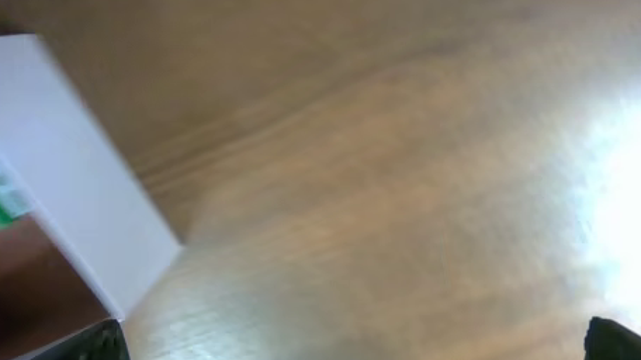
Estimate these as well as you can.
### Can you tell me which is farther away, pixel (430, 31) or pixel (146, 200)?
pixel (146, 200)

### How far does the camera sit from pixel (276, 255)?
about 37.1 cm

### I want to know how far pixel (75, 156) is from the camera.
about 31.5 cm

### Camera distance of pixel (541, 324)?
about 35.9 cm

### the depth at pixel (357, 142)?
about 32.6 cm

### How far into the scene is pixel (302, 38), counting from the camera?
about 30.5 cm

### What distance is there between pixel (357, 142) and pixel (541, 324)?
about 21.3 cm

